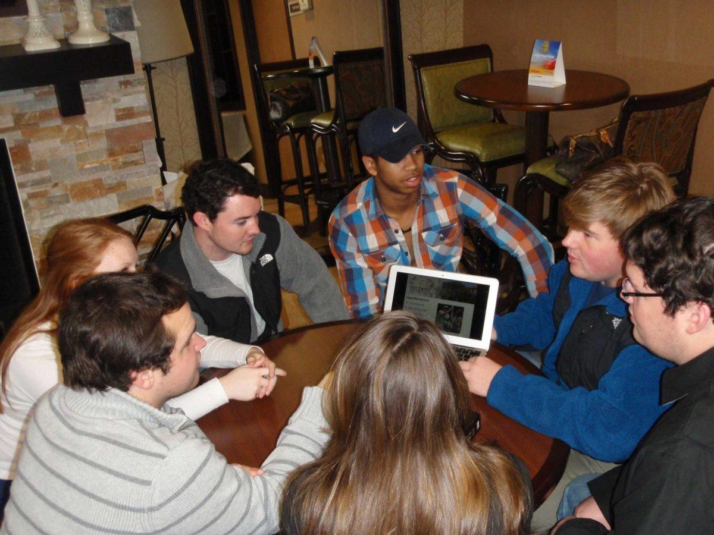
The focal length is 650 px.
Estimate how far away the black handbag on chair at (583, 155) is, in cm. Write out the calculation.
Edge pixels: (555, 170), (617, 127)
Physical size ≈ 34.9 cm
Apparent size = √((617 - 555)² + (170 - 127)²) = 75 px
Distance from the camera = focal length · physical size / apparent size = 650 · 34.9 / 75 = 302.5 cm
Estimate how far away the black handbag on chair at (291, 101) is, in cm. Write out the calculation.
Edge pixels: (268, 107), (313, 94)
Physical size ≈ 25.2 cm
Apparent size = √((313 - 268)² + (107 - 94)²) = 47 px
Distance from the camera = focal length · physical size / apparent size = 650 · 25.2 / 47 = 348.5 cm
